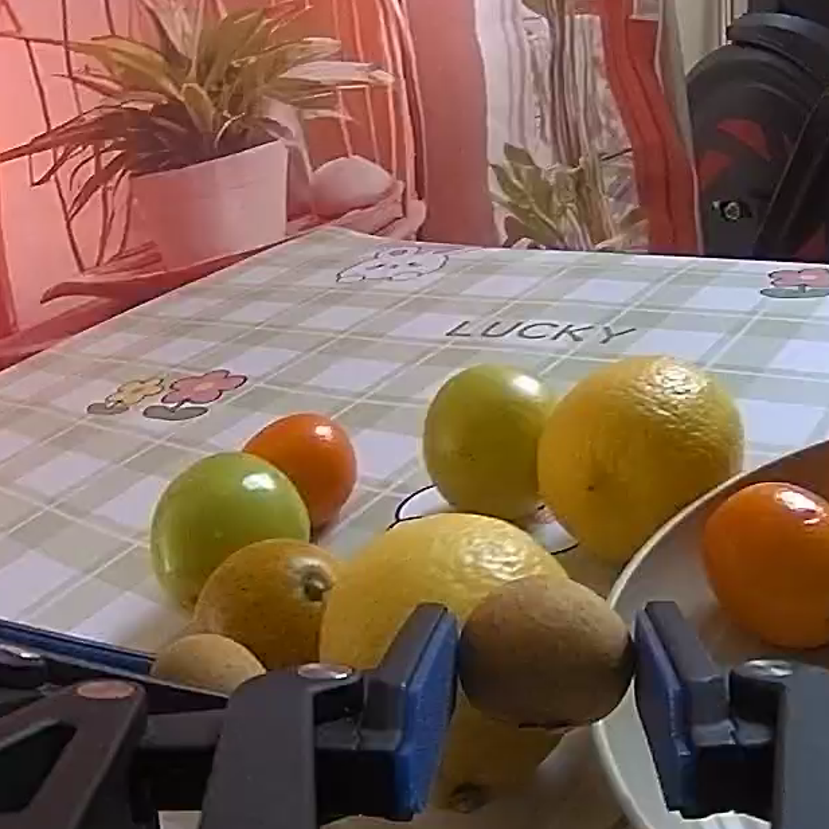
To help a person at the camera spot the small yellow fruit near (646, 434), should I tell them it's left or right of the green apple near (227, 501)?
Answer:
Right.
Suppose the frame gets spun around a half turn. Would the small yellow fruit near (646, 434) then be to the right or left of the green apple?
Answer:
Left.
